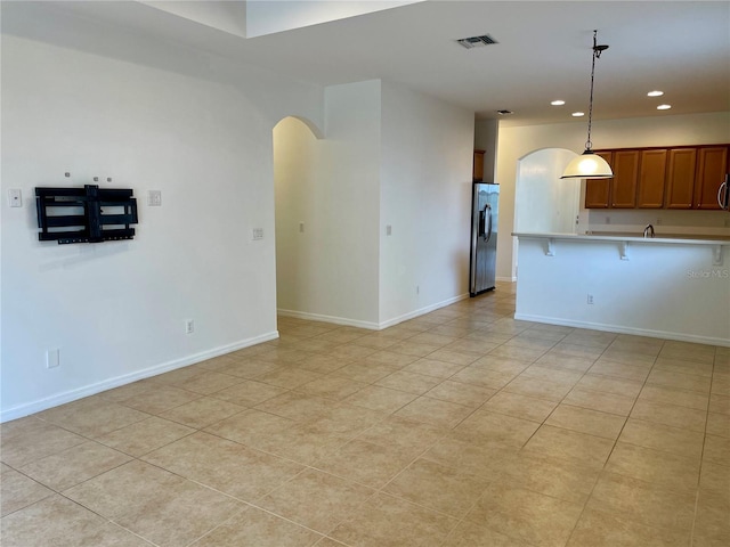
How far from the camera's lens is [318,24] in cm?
359

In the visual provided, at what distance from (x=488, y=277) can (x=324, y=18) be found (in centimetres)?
529

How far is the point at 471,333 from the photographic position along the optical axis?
5.50 meters

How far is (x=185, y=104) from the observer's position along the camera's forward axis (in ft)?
13.6

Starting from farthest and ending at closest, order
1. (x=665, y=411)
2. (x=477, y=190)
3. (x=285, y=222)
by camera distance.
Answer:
(x=477, y=190) → (x=285, y=222) → (x=665, y=411)

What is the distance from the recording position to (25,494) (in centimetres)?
243

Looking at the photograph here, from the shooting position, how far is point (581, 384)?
395cm

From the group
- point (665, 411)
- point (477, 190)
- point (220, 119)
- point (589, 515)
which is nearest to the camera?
point (589, 515)

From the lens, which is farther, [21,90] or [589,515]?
[21,90]

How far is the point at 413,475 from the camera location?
260cm

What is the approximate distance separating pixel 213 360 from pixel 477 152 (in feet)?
17.0

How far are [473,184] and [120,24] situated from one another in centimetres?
516

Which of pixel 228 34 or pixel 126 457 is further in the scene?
pixel 228 34

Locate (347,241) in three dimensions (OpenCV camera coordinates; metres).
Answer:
(-0.20, -0.37, 5.71)

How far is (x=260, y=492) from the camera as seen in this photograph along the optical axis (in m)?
2.45

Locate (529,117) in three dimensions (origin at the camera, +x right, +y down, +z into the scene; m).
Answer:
(2.48, -2.34, 7.61)

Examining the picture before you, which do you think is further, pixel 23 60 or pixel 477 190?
pixel 477 190

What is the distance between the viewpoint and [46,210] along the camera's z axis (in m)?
3.30

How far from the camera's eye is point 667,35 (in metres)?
3.80

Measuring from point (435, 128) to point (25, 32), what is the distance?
14.4 feet

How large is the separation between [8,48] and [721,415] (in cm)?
513

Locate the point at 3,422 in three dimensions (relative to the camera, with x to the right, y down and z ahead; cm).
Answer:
(-229, 94, 320)

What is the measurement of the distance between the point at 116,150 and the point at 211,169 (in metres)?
0.86
